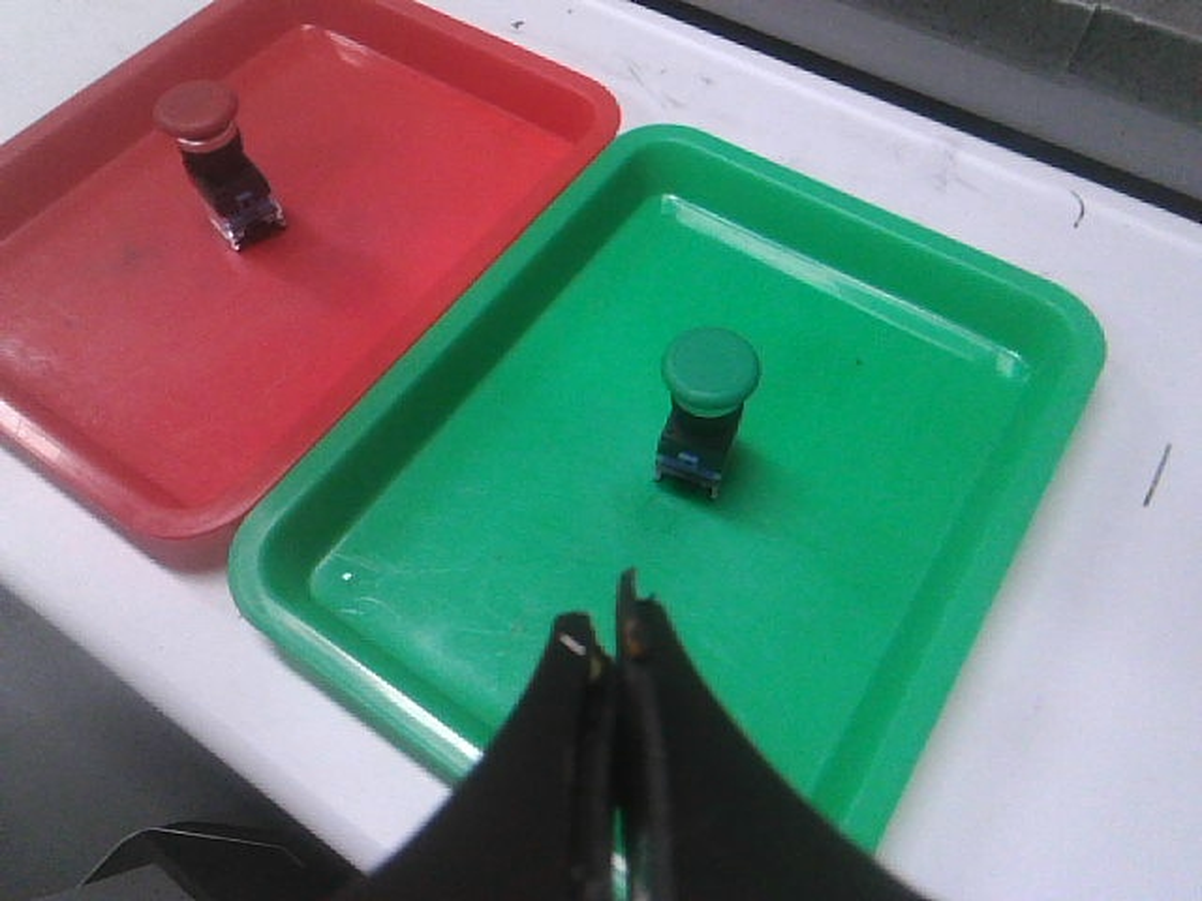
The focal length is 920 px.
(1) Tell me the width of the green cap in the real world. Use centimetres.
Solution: 3.6 cm
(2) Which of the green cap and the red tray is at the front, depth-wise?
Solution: the green cap
